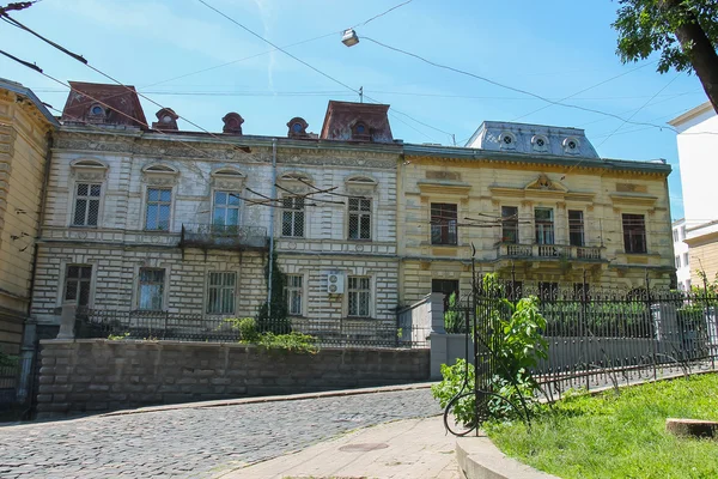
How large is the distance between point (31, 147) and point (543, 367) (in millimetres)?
23061

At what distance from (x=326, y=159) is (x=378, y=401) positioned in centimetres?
1559

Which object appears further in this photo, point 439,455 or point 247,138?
point 247,138

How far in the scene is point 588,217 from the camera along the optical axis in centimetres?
2983

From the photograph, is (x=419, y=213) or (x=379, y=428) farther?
(x=419, y=213)

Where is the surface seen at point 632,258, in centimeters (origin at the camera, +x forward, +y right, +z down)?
(2983, 1345, 91)

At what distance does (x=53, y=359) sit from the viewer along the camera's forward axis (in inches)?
695

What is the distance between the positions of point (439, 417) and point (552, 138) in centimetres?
2317

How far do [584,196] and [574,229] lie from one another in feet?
5.50

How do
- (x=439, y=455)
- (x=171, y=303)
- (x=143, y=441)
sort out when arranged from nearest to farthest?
(x=439, y=455) < (x=143, y=441) < (x=171, y=303)

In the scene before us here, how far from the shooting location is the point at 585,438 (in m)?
6.35

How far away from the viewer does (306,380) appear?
18516 millimetres

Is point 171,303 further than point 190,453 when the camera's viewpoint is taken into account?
Yes

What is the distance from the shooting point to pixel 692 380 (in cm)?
1116

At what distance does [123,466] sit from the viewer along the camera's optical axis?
8375mm

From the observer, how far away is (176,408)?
15773 mm

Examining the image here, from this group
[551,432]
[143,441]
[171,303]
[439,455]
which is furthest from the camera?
[171,303]

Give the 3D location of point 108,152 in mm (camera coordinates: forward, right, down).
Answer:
(27109, -11210, -3879)

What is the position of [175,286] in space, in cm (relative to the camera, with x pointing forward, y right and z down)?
(2648, -802, 206)

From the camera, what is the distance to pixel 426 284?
2800cm

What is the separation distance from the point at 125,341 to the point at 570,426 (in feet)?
47.4

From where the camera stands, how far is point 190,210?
2727 centimetres

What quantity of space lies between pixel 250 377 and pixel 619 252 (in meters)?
19.9
